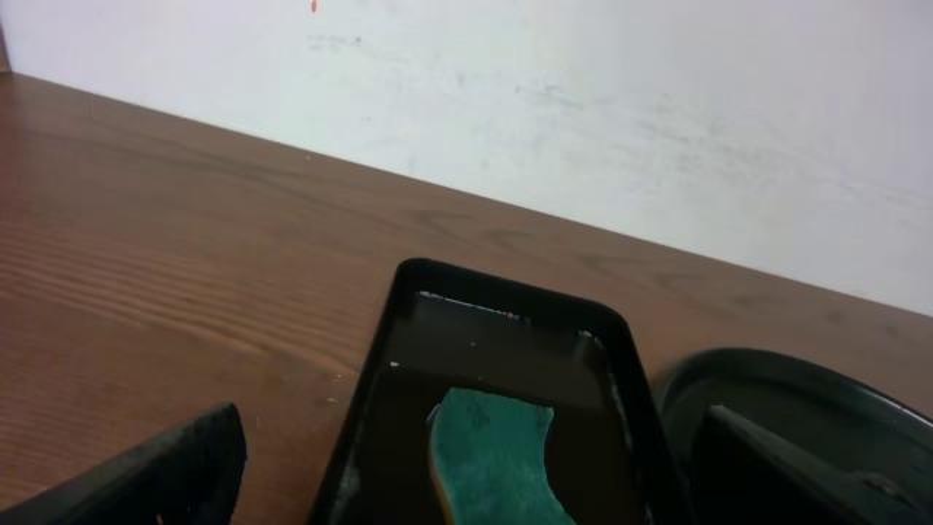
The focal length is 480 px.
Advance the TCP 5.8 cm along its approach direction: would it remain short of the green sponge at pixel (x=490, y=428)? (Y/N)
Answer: Y
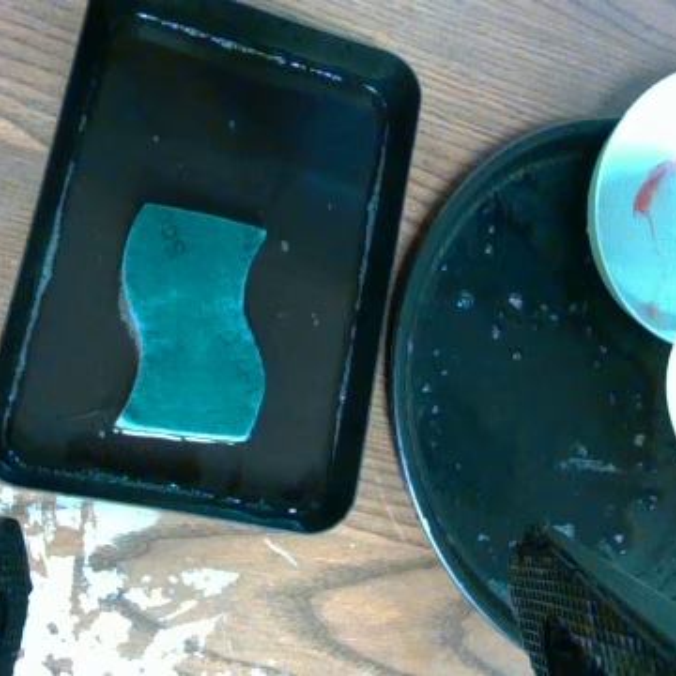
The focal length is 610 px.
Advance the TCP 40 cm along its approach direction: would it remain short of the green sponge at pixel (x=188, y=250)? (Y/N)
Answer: N
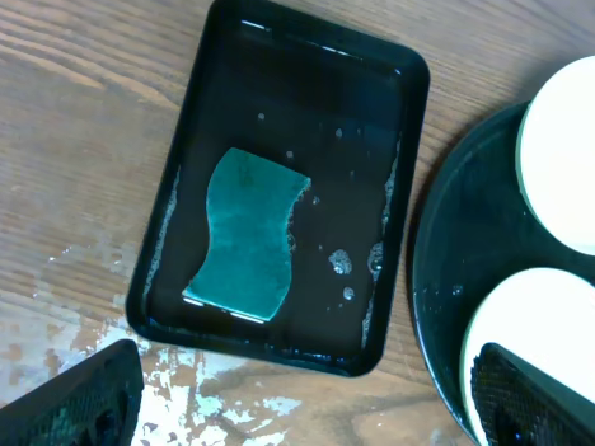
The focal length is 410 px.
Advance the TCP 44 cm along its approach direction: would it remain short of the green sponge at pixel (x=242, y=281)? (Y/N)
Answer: N
